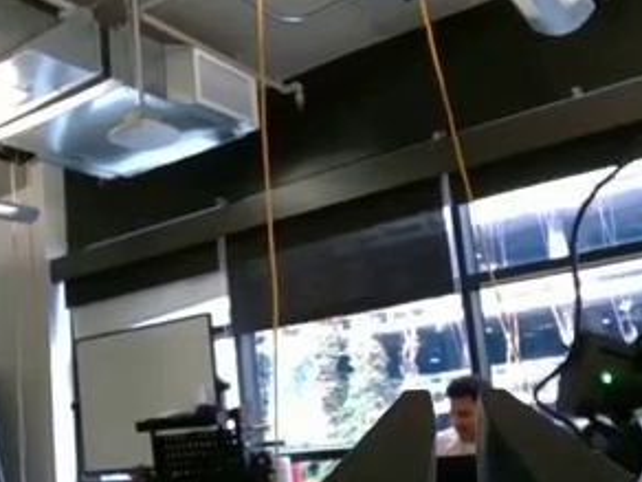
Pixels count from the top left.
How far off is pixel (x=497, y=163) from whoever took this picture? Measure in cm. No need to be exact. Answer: 332 centimetres.
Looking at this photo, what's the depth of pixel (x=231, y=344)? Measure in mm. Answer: 3747 millimetres.
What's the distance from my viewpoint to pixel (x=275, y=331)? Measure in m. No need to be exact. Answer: 3.79 metres.
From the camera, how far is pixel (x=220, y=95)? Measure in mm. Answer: 3452 millimetres.
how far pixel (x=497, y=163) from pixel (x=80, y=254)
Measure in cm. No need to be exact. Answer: 249 centimetres.
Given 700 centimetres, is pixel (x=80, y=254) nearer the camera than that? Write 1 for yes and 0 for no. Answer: 1
